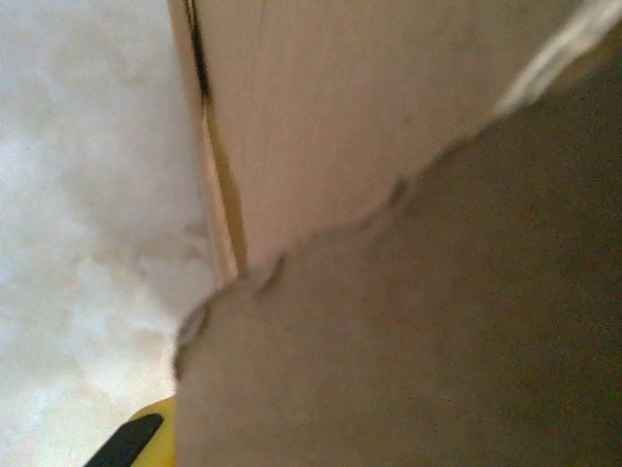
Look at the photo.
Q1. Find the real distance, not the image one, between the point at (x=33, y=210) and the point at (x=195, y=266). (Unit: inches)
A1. Approximately 2.5 in.

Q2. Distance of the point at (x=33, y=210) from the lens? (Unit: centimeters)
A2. About 14.5 cm.

